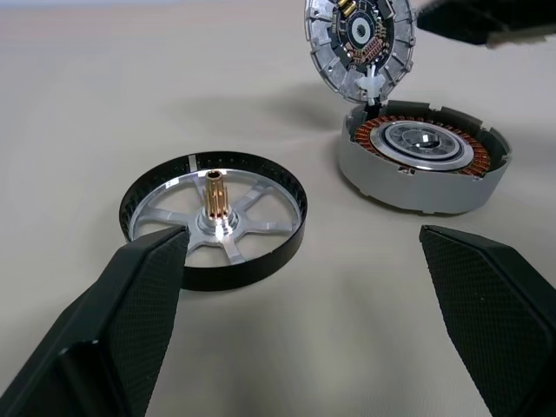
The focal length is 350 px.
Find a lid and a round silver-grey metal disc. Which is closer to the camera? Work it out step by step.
Lid: pixel (361, 39), depth ≈ 21.7 cm
Round silver-grey metal disc: pixel (420, 145), depth ≈ 19.4 cm
Compare the depths: 19.4 < 21.7
Closer: round silver-grey metal disc
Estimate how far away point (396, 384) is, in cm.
11.6
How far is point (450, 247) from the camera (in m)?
0.087
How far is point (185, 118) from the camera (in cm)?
26.0
